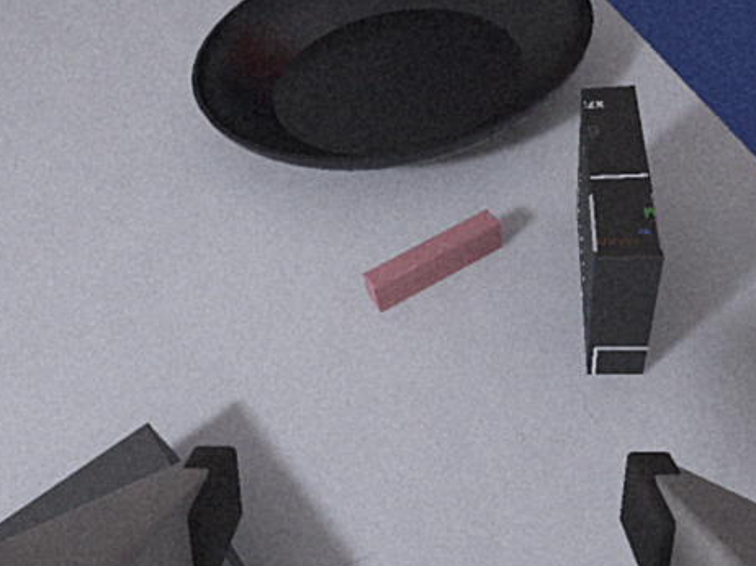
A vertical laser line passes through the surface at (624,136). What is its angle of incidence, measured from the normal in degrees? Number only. 0
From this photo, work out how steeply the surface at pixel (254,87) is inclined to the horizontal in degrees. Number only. 26
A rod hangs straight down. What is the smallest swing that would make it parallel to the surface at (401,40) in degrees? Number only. 90
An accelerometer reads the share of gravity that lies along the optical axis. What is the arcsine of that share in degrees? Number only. 48
